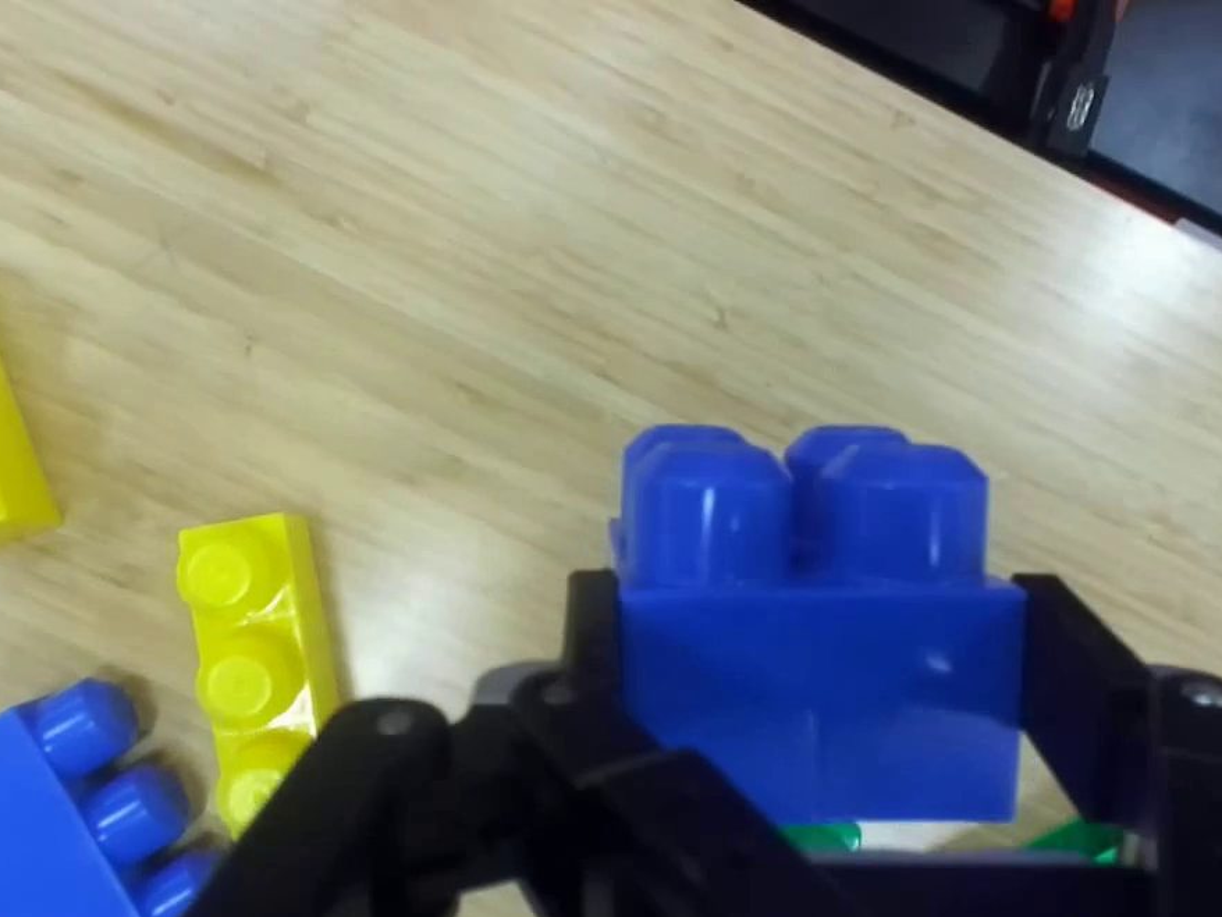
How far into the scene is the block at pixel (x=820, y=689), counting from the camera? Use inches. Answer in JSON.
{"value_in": 5.9}
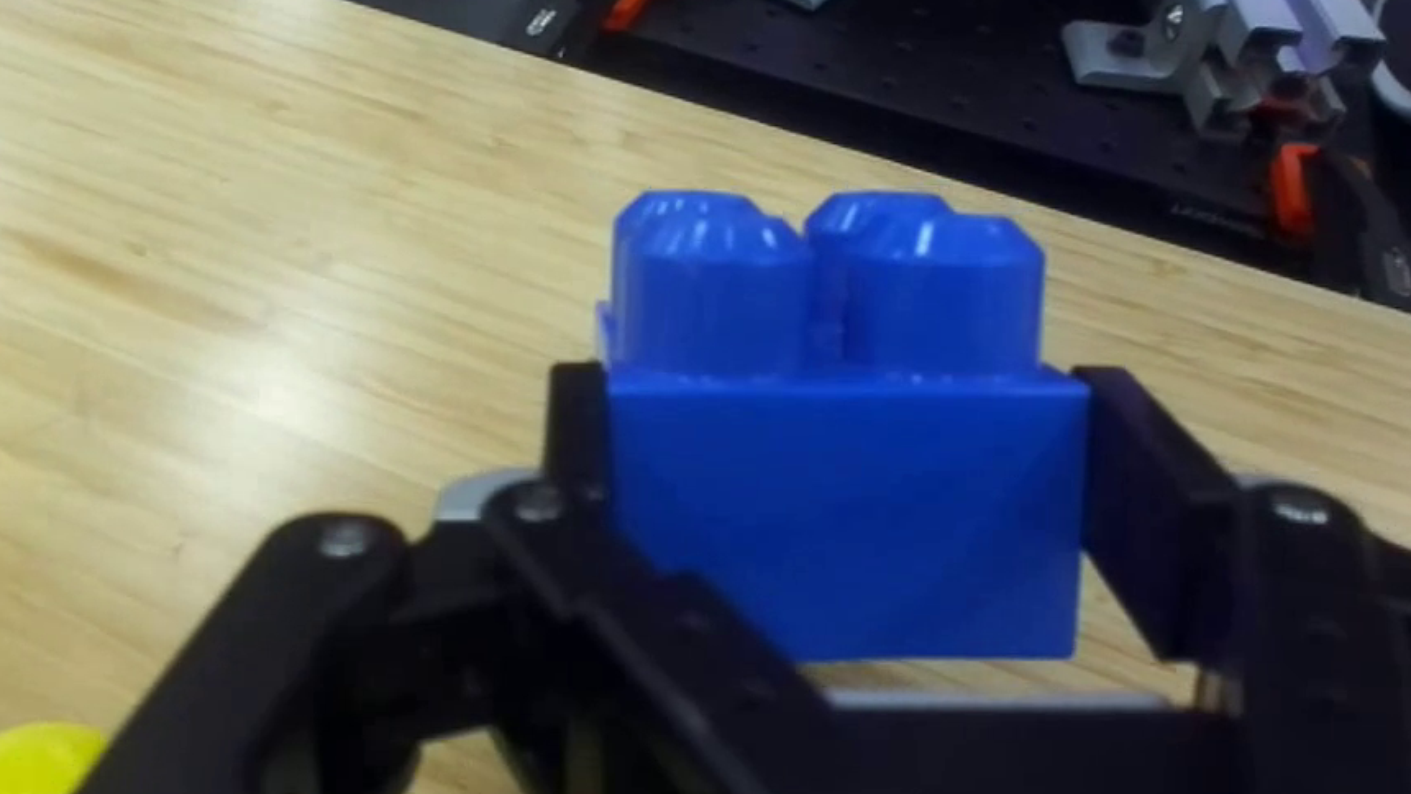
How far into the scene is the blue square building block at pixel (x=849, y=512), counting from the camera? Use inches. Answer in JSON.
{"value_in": 5.9}
